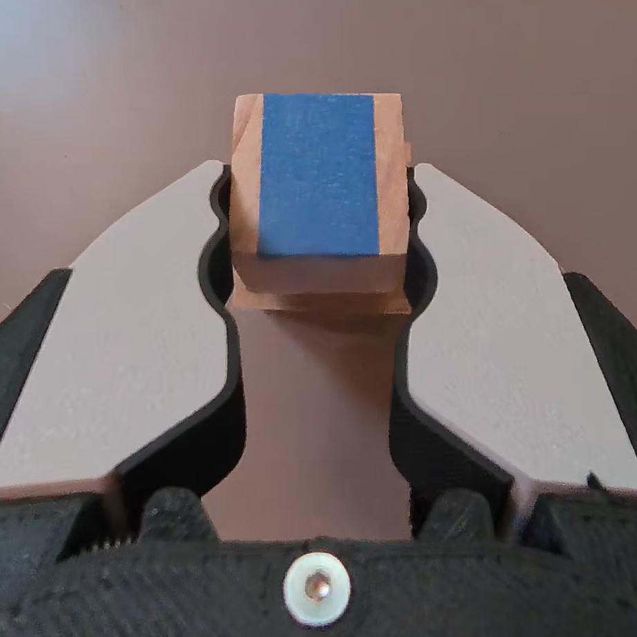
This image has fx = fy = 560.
the point at [48, 475] camera depth ... 68 millimeters.
the blue-taped wooden cube at [318, 183] camera depth ... 118 millimeters.
the point at [606, 64] camera depth ... 203 millimeters.
the point at [573, 513] camera depth ... 65 millimeters.
the point at [356, 274] camera depth ... 127 millimeters.
the point at [428, 290] camera depth ... 95 millimeters.
sensor-to-point at [524, 490] distance ... 67 millimeters.
the point at [506, 288] depth from viewpoint ... 90 millimeters.
